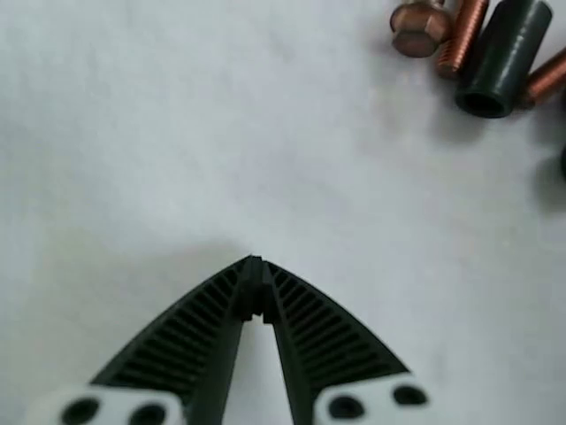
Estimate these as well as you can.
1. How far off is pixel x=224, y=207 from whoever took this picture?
about 140 millimeters
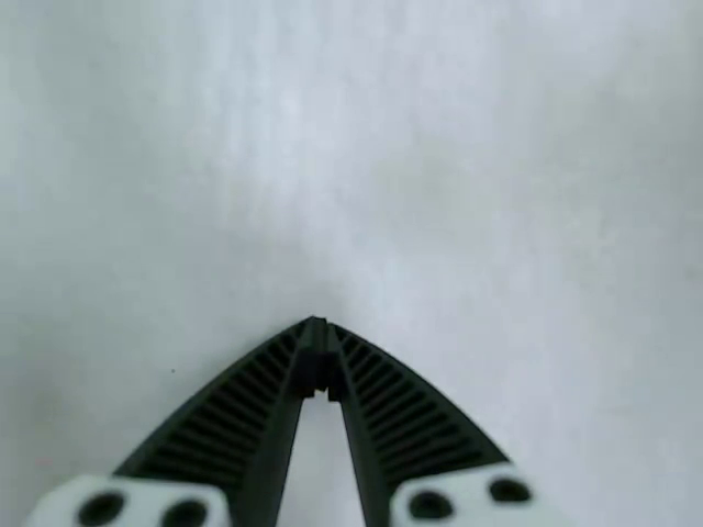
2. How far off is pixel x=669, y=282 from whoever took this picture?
about 119 millimeters
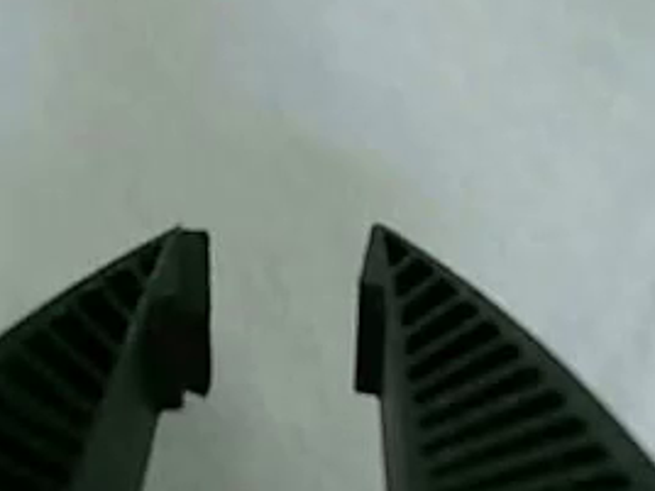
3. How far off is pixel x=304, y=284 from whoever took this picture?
about 171 millimeters
